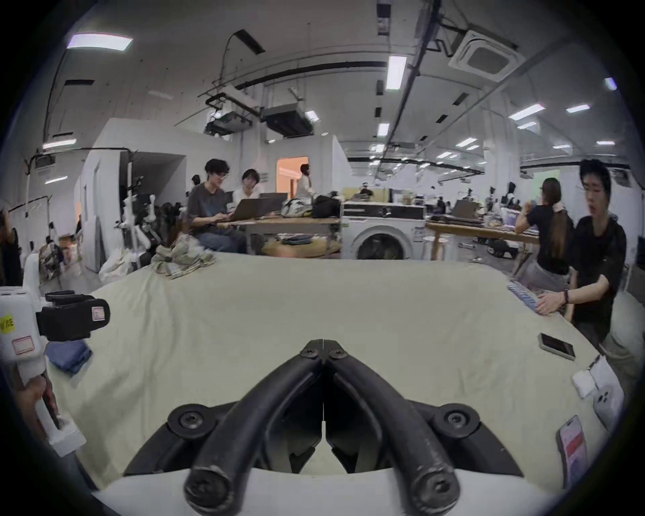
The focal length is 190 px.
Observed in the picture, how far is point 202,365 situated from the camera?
0.945ft

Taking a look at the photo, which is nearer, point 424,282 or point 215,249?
point 424,282

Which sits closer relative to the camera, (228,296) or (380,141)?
(228,296)

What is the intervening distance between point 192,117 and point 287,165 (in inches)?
144.48

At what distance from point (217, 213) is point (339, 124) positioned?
23.487 ft

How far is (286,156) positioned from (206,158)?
2589 millimetres

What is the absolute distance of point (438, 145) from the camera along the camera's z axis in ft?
20.146

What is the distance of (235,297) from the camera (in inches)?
22.26

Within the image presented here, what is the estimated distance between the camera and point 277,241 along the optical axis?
83.20 inches

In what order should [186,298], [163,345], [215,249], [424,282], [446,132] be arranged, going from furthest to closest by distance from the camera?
[446,132], [215,249], [424,282], [186,298], [163,345]

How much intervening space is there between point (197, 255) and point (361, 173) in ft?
25.270

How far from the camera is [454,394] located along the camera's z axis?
21.6 centimetres

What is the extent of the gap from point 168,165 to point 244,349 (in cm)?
573.9

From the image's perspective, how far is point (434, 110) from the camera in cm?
512.8

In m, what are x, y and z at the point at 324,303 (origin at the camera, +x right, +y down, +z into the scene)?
(0.007, 0.132, 0.542)

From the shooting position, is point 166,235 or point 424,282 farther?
point 166,235

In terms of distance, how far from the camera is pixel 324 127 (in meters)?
6.529

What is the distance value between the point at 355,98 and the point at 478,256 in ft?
21.026

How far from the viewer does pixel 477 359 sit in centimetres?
27.3

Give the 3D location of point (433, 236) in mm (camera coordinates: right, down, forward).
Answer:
(808, -160, 1239)

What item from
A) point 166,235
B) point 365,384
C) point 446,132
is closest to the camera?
point 365,384

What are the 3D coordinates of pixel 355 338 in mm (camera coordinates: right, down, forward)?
(74, 177, 393)

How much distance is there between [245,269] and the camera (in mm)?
829
